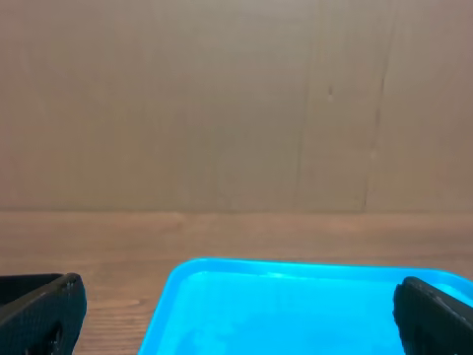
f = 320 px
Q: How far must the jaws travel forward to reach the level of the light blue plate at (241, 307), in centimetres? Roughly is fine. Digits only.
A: 21
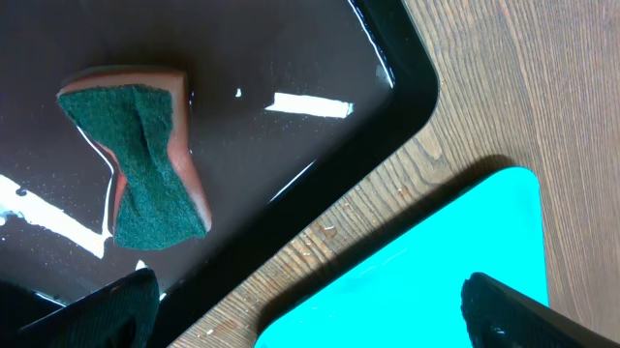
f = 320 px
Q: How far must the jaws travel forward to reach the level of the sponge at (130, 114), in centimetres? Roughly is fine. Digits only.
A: 7
